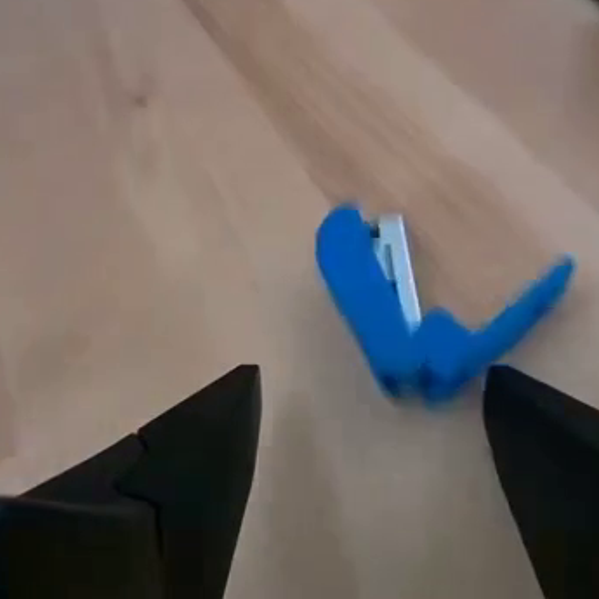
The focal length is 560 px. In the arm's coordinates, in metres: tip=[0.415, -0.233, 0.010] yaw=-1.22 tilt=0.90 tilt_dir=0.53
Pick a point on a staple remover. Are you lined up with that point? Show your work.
Staple remover: pixel (414, 308)
Spot straight below the gripper: (382, 417)
Offset right in the picture ≈ 0.009 m
Offset up in the picture ≈ 0.022 m
Picture right, in the arm's axes = (cos(yaw), sin(yaw)) = (cos(-1.22), sin(-1.22)) = (0.344, -0.939)
Picture up, in the arm's axes = (-sin(yaw), cos(yaw)) = (0.939, 0.344)
Move = offset right × picture right + offset up × picture up = 0.009 × (0.344, -0.939) + 0.022 × (0.939, 0.344) = (0.024, -0.001) m
Target = tip + move = (0.415, -0.233) + (0.024, -0.001) = (0.439, -0.234) m
Distance to move = √(0.024² + (-0.001)²) = 0.024 m
Lined up (within 0.02 m)? 0.024 ≥ 0.02, so no
